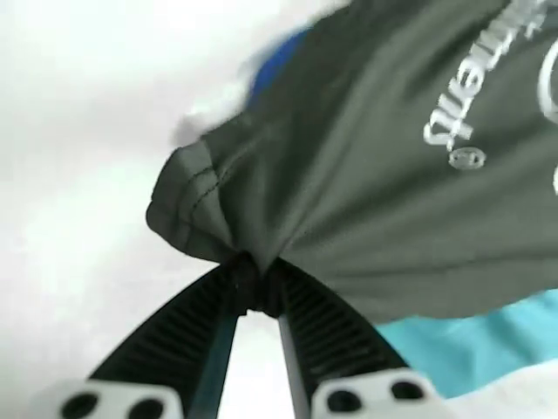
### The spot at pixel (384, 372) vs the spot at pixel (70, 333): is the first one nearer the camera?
Yes.

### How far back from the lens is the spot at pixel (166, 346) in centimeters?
9.0cm.

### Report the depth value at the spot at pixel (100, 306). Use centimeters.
26.3cm.

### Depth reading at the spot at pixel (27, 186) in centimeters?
25.9cm.

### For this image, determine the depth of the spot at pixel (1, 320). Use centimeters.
26.5cm.

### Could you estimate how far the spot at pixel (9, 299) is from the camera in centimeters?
26.4cm.

